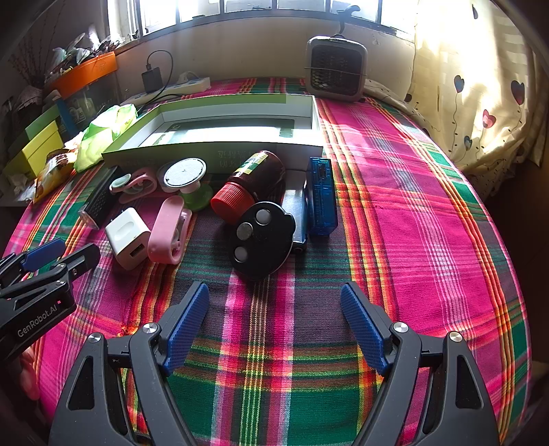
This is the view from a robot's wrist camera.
How far should the jaws open to grab the red cap, in centimeters? -> The red cap is approximately 2.6 cm in width.
Find the real distance, not the image one, between the red cap at (233, 200) and the white charger at (128, 234). I need it in centimeters. -> From the red cap at (233, 200) to the white charger at (128, 234) it is 7.9 cm.
What is the depth value of the white disc-shaped gadget at (184, 175), in centimeters? -> The camera sees the white disc-shaped gadget at (184, 175) at a depth of 14.1 cm.
Find the depth of the pink case at (168, 234). I need it in centimeters. -> Measured from the camera, the pink case at (168, 234) is 12.1 cm away.
